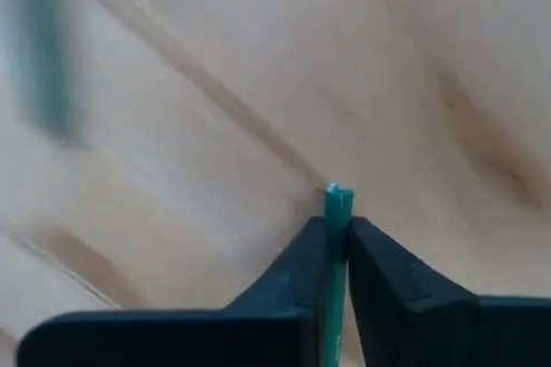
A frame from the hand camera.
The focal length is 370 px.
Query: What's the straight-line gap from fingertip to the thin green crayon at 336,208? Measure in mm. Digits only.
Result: 8
